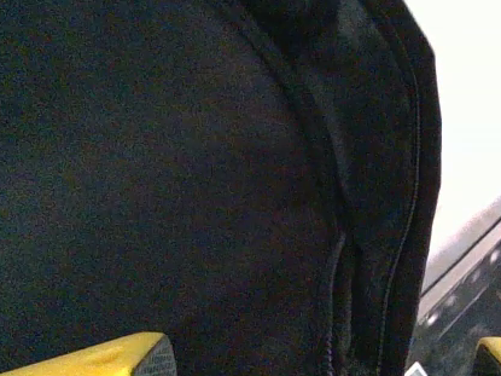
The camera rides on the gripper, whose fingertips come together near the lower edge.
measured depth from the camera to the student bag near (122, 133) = 7.0 inches.
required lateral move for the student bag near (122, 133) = Left.
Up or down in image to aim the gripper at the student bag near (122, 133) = Up.
